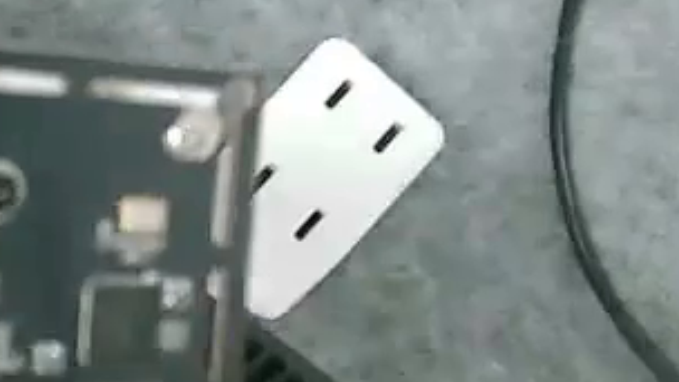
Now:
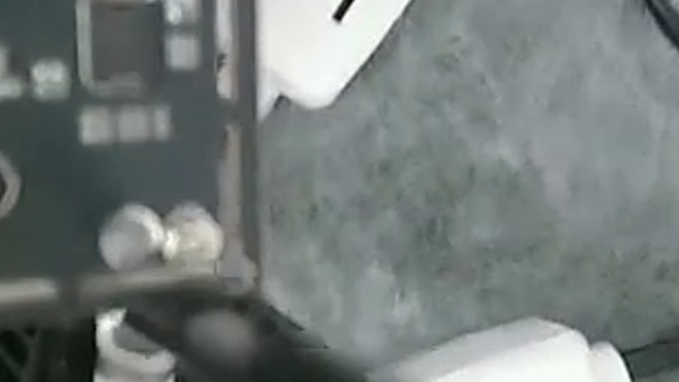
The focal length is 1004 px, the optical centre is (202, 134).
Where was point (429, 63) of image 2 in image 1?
[376, 287]
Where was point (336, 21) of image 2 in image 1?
[297, 238]
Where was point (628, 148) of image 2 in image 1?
out of view
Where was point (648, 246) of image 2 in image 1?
out of view
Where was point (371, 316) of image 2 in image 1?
out of view
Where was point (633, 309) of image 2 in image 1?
out of view
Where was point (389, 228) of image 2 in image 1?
out of view
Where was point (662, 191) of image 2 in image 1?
out of view
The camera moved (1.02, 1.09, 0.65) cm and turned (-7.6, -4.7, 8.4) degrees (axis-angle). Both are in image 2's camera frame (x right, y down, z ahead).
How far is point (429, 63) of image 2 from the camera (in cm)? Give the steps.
In image 1: (376, 287)
Lens distortion: small
Corrected for the turn = (376, 287) rotated by (7.6, 4.7, -8.4) degrees = (471, 121)
Shift in y = 121 - 63 = 58 px
Pixels from centre = 121 - 134 = -13 px
Depth = (focal length · move down - pixels from centre · move ahead) / shift = (1004 · 1.09 - (-13) · 0.65) / 58 = (1094.36 - (-8.45)) / 58 = 1102.81 / 58 = 19.0 cm
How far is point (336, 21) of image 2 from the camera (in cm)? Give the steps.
In image 1: (297, 238)
Lens distortion: small
Corrected for the turn = (297, 238) rotated by (7.6, 4.7, -8.4) degrees = (385, 84)
Shift in y = 84 - 21 = 63 px
Pixels from centre = 84 - 134 = -50 px
Depth = (focal length · move down - pixels from centre · move ahead) / shift = (1004 · 1.09 - (-50) · 0.65) / 63 = (1094.36 - (-32.5)) / 63 = 1126.86 / 63 = 17.9 cm
